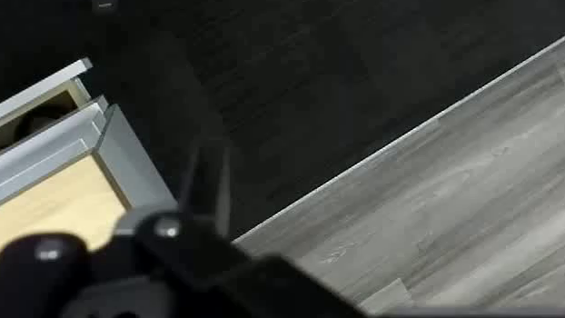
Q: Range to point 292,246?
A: 1453 mm from the camera.
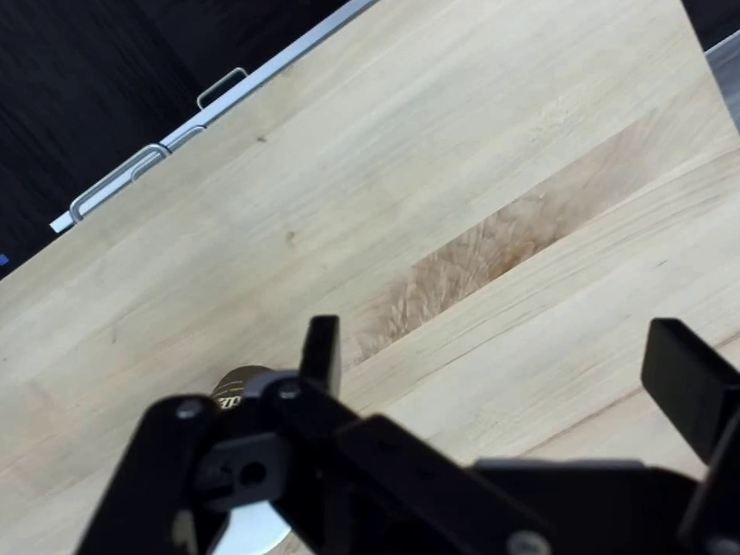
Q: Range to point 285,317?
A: 407 mm from the camera.
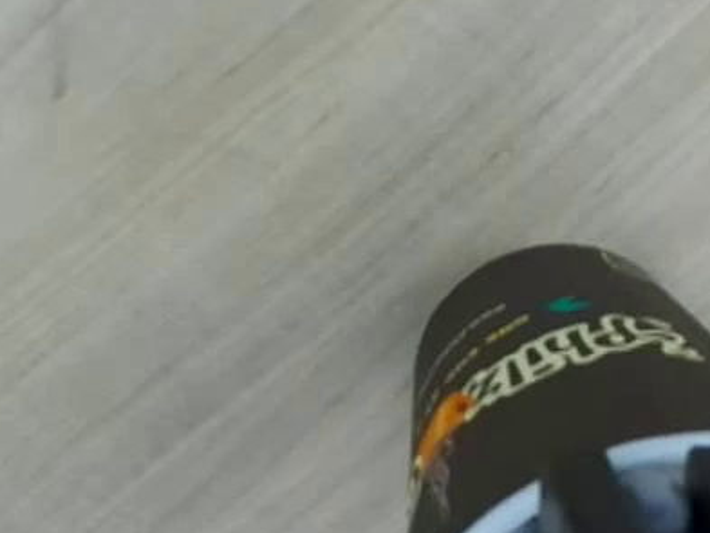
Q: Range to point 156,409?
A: 287 mm from the camera.
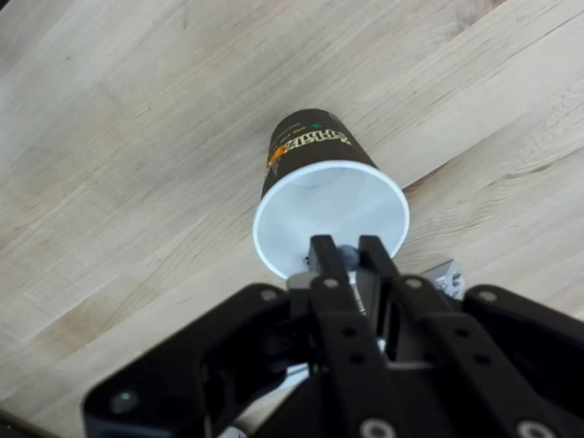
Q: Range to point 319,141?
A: 260 mm from the camera.
